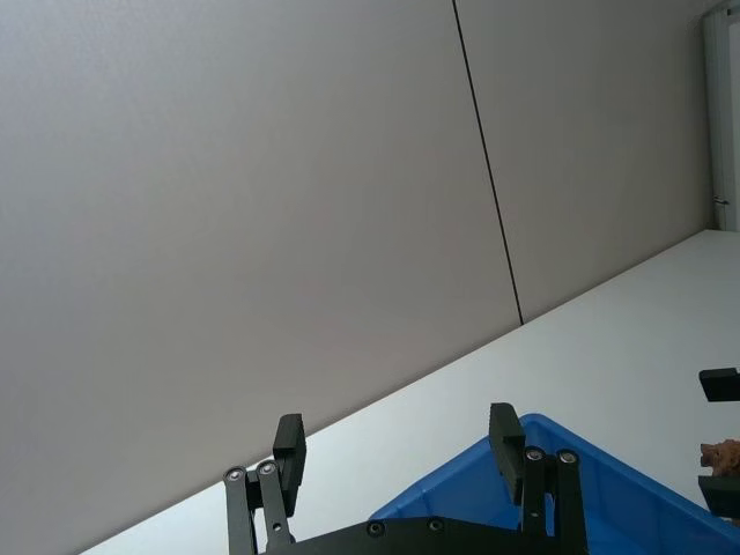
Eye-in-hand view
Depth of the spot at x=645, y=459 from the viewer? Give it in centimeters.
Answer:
Close to 40.2 cm.
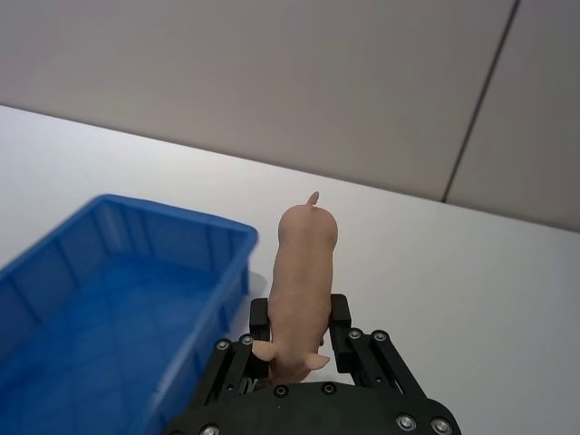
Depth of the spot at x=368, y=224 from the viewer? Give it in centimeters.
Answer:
Close to 46.5 cm.
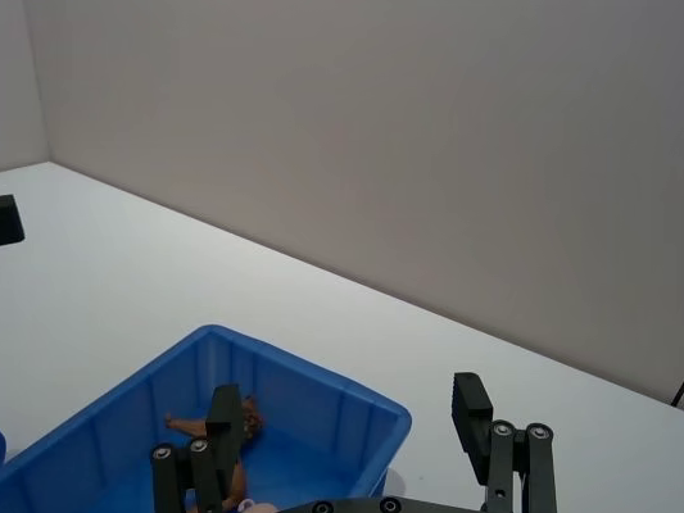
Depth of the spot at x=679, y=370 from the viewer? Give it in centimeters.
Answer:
Close to 47.6 cm.
